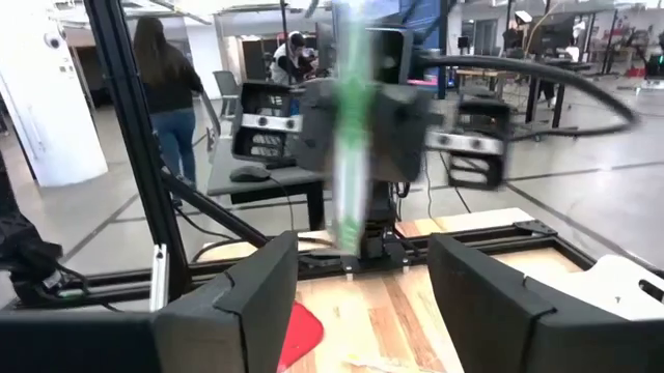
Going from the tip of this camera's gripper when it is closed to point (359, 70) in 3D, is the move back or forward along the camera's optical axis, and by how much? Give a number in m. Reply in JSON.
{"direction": "forward", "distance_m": 0.029}

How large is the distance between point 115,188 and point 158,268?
143.60 inches

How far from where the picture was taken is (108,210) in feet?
10.03

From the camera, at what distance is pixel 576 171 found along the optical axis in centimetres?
311.4

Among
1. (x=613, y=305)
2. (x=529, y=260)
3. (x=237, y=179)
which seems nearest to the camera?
(x=613, y=305)

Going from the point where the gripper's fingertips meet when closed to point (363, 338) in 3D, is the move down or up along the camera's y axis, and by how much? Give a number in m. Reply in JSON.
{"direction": "down", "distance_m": 0.200}

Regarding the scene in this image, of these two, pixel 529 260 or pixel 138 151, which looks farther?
pixel 529 260

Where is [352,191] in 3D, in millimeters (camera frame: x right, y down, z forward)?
(10, 2, 166)

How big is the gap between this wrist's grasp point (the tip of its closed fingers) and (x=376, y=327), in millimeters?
441

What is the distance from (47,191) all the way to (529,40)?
18.714ft

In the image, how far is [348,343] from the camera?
1.572 ft

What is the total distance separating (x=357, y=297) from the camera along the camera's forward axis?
1.856ft

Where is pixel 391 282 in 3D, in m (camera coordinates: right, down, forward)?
(0.106, 0.168, 0.597)

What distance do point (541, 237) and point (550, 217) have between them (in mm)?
2084

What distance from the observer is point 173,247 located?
57.6cm

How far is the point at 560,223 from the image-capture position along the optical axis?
2313 millimetres

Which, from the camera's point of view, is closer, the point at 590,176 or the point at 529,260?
the point at 529,260

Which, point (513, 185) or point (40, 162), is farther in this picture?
point (40, 162)

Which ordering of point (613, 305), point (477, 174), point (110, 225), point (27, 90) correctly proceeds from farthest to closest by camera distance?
point (27, 90)
point (110, 225)
point (613, 305)
point (477, 174)

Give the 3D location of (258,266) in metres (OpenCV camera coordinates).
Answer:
(-0.017, 0.018, 0.077)

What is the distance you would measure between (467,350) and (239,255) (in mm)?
661

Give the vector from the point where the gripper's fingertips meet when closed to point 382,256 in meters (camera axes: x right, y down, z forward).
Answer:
(0.085, 0.112, 0.530)

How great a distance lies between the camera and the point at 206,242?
28.22 inches

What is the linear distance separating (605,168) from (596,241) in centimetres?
151.4

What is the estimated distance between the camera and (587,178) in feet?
9.71

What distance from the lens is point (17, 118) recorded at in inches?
131.06

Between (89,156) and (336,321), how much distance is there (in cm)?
428.5
